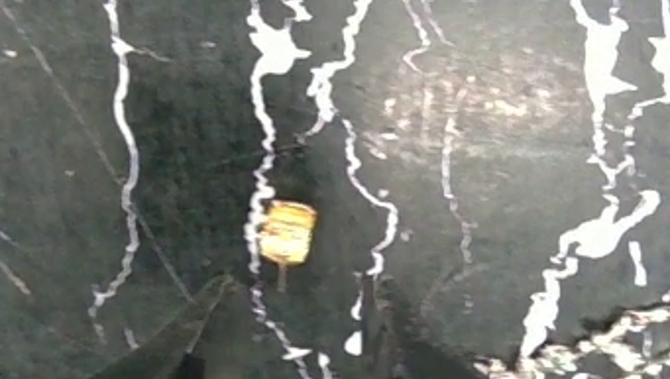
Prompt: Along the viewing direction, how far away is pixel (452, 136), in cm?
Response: 17.4cm.

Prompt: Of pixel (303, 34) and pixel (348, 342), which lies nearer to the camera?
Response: Pixel (303, 34).

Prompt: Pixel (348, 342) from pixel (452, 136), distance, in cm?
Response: 5.2cm.

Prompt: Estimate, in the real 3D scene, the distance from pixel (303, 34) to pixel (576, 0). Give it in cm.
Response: 5.4cm.

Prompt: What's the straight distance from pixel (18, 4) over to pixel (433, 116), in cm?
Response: 8.2cm.

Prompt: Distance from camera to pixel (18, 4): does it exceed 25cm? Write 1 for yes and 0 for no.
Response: 0

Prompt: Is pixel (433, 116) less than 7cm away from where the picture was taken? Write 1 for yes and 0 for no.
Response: 0

